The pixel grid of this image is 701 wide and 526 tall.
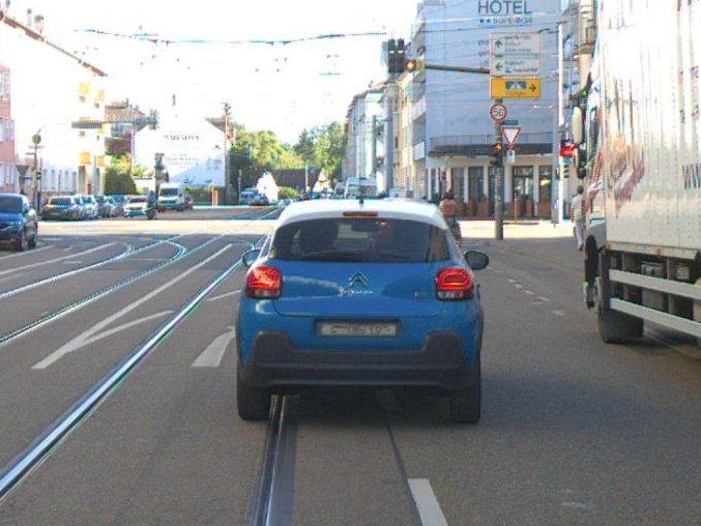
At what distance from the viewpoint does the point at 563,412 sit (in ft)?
40.6

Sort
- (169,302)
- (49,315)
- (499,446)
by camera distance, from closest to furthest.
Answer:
(499,446) < (49,315) < (169,302)

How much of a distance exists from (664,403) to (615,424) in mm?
1354

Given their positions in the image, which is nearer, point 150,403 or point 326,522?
point 326,522

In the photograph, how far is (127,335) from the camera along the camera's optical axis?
61.1 ft

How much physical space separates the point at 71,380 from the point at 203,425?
10.6ft

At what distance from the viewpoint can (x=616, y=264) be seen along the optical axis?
17.7 meters

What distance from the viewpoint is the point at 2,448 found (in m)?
10.5

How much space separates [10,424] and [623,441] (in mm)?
4139

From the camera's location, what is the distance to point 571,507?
8605 mm

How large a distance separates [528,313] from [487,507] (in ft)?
47.3

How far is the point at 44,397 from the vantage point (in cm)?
1305

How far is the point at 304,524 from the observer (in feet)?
26.4

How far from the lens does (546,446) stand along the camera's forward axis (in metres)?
10.6

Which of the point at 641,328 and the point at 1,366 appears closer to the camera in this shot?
the point at 1,366

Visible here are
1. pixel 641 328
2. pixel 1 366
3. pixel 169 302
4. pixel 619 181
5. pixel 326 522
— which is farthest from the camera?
pixel 169 302

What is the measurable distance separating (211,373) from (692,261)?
4230 millimetres

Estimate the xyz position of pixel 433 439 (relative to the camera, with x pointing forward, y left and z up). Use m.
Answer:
(10.84, -0.53, -1.09)

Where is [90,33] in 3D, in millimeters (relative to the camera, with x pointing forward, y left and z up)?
(46030, 7163, 6026)

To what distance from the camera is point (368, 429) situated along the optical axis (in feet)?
37.0

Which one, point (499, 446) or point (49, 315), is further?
point (49, 315)

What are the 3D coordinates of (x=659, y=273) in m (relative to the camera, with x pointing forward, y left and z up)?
(15.24, -2.82, -0.09)

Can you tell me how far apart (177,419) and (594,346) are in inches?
290
